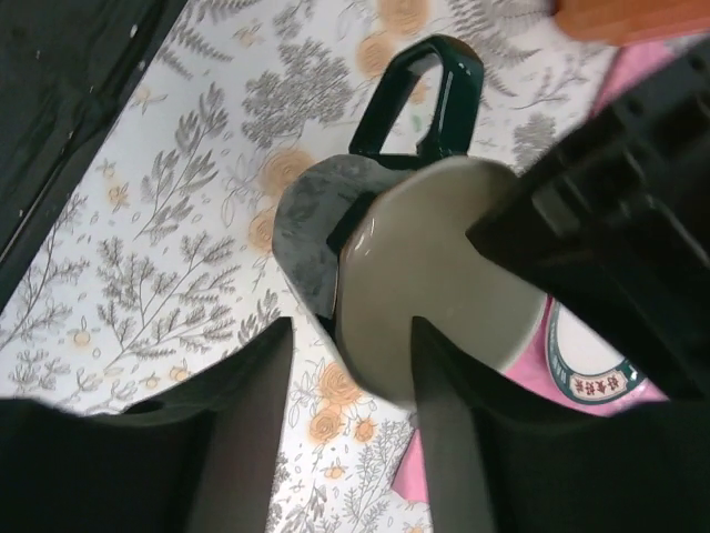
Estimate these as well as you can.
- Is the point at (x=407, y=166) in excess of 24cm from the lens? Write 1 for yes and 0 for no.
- 0
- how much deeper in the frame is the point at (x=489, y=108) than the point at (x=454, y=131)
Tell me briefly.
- The point at (x=489, y=108) is farther by 21.9cm.
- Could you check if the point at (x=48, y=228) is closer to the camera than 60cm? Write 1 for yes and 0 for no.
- 1
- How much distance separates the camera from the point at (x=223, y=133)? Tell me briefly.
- Looks like 28.4cm.
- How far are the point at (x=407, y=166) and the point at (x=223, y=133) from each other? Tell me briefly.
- Roughly 18.1cm.
